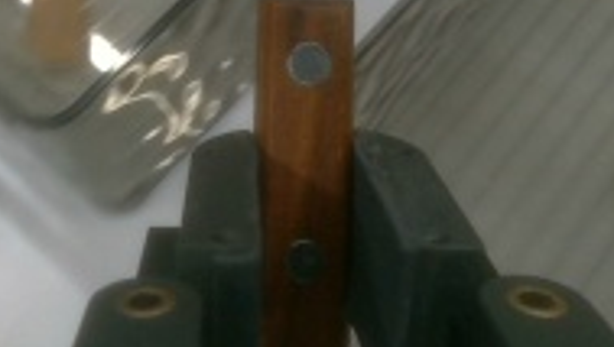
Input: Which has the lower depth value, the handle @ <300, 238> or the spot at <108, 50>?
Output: Pretty sure it's the handle @ <300, 238>.
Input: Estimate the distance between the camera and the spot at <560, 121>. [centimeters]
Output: 24.8 centimeters, roughly.
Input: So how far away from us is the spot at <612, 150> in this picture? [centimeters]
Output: Somewhere near 24.5 centimeters.
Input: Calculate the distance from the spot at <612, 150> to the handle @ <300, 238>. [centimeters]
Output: ~19.0 centimeters
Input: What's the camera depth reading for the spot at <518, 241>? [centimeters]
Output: Close to 23.2 centimeters.
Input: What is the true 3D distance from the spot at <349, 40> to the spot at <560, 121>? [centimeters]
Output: Somewhere around 18.4 centimeters.
